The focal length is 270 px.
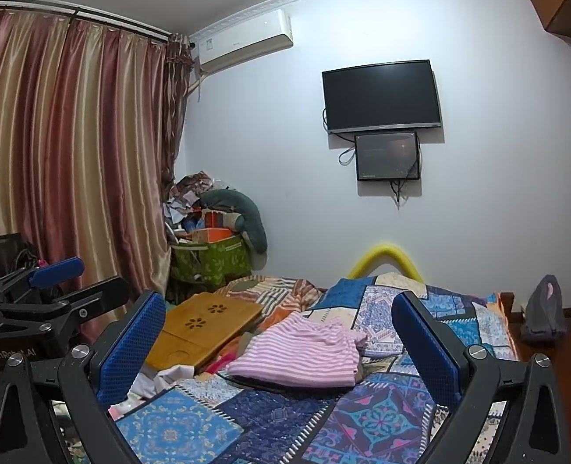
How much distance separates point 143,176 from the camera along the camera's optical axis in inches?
69.50

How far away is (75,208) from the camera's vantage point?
4.216ft

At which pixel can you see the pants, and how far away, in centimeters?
(300, 355), 58.0 centimeters

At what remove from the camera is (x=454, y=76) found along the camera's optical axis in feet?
4.164

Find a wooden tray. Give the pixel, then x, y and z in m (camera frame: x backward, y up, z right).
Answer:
(205,329), at (-0.903, -0.354, -0.284)

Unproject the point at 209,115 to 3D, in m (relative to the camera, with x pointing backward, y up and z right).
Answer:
(-2.155, 1.022, -0.663)

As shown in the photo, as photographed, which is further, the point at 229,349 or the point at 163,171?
the point at 163,171

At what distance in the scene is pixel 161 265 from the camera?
180.4 cm

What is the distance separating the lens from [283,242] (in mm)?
2025

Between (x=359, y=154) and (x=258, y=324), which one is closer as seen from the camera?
(x=258, y=324)

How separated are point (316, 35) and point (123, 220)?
1929 mm

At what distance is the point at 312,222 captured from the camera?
190.3 cm

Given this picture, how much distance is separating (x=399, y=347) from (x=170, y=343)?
72.7 cm

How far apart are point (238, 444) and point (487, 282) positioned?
5.814 feet

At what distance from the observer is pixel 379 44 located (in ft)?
4.700

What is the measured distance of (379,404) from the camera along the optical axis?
16.54 inches

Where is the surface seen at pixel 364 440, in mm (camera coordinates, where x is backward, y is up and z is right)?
(-342, -351, 135)

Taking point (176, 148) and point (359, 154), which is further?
point (176, 148)

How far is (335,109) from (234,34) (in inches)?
43.54
